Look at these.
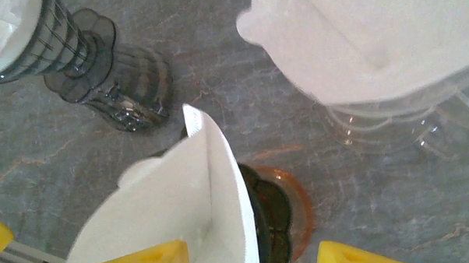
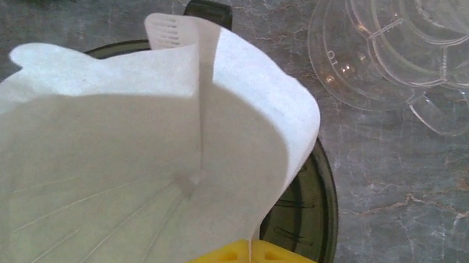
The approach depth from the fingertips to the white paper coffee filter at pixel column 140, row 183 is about 1.3 in.
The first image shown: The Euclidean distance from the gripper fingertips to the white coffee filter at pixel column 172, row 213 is 2.7 in.
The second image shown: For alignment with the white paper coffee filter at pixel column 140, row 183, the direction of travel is left.
